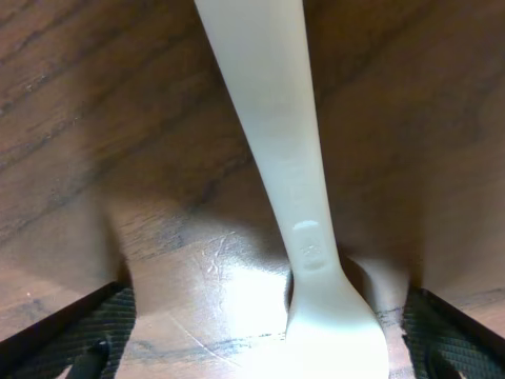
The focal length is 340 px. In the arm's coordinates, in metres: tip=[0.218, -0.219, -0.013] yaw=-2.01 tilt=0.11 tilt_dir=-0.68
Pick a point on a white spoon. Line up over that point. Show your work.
White spoon: at (336, 341)
Where the gripper would land: (265, 312)
Offset right in the image ≈ 0.019 m
Offset up in the image ≈ -0.002 m
Image right, in the arm's axes = (cos(yaw), sin(yaw)) = (cos(-2.01), sin(-2.01)) = (-0.425, -0.905)
Image up, in the arm's axes = (-sin(yaw), cos(yaw)) = (0.905, -0.425)
Move = offset right * image right + offset up * image up = 0.019 * (-0.425, -0.905) + (-0.002) * (0.905, -0.425) = (-0.010, -0.016) m
New position = tip + move = (0.218, -0.219) + (-0.010, -0.016) = (0.208, -0.235) m
Length of the move = sqrt((-0.010)^2 + (-0.016)^2) = 0.019 m
Lined up before moving (within 0.02 m)? 0.019 < 0.02, so yes
